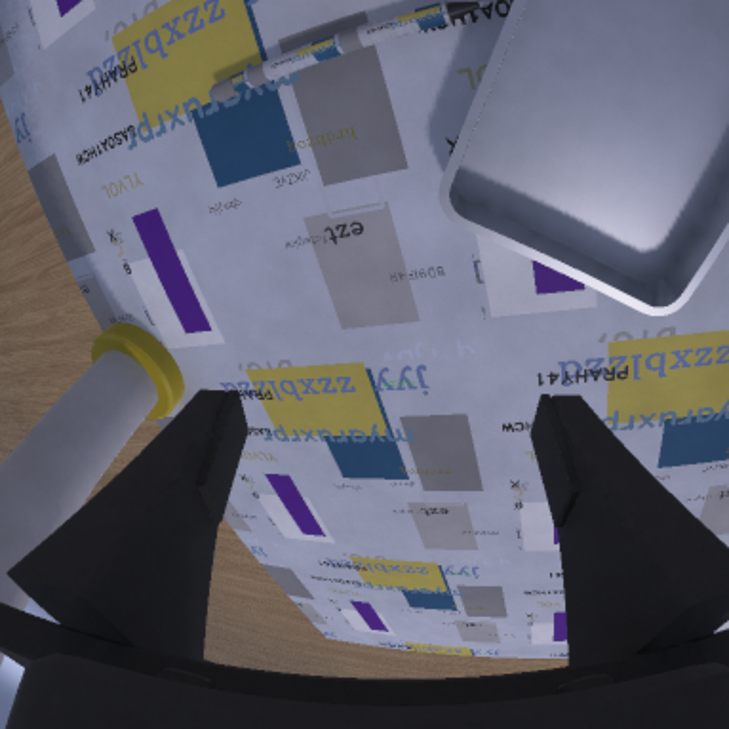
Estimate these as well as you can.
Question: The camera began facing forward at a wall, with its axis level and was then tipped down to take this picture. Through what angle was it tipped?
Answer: 49 degrees.

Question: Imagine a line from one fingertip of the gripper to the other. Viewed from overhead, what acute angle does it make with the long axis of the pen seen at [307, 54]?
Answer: 18 degrees.

